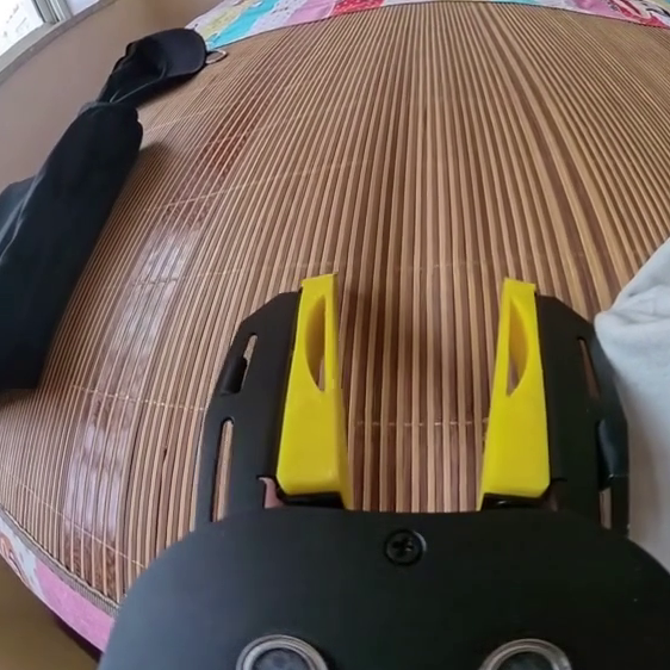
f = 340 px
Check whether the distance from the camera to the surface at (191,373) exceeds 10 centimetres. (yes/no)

yes

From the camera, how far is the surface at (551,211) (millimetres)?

~219 millimetres

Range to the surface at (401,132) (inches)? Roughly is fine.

~12 inches

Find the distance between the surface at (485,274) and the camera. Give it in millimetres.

~216 millimetres

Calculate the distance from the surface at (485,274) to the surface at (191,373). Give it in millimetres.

~230 millimetres

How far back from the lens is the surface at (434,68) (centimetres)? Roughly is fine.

~36 centimetres

